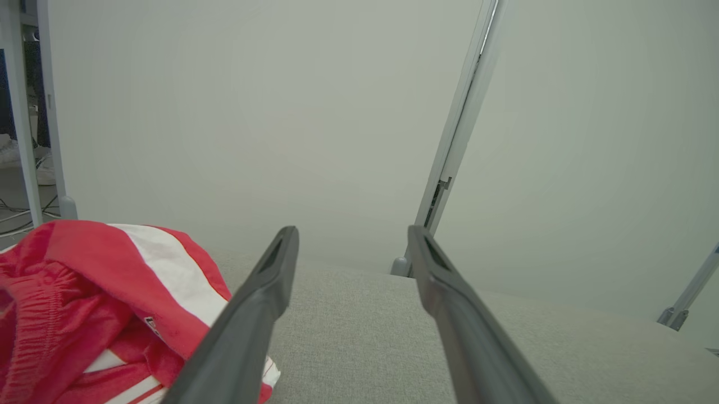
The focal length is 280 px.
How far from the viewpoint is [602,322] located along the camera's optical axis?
18.29 inches

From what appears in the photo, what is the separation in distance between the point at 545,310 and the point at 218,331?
55.8 centimetres

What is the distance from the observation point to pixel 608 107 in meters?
0.676

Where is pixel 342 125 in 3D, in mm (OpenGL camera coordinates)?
(-40, 171, -671)

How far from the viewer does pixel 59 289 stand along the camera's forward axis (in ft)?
0.508

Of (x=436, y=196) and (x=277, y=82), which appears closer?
(x=277, y=82)

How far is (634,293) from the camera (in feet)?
2.840

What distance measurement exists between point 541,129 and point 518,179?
13.8 centimetres

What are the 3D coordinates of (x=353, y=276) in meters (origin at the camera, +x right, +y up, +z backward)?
(-0.009, -0.127, -0.438)

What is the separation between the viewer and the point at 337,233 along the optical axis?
761 mm

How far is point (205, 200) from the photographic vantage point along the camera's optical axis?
0.712 m

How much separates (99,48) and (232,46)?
0.975ft

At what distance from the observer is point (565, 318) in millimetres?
451

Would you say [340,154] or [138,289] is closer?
[138,289]

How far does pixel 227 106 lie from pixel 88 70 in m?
0.320

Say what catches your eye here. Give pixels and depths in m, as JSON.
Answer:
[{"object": "small label", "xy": [151, 326], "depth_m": 0.176}]

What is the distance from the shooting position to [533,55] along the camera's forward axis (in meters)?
0.636
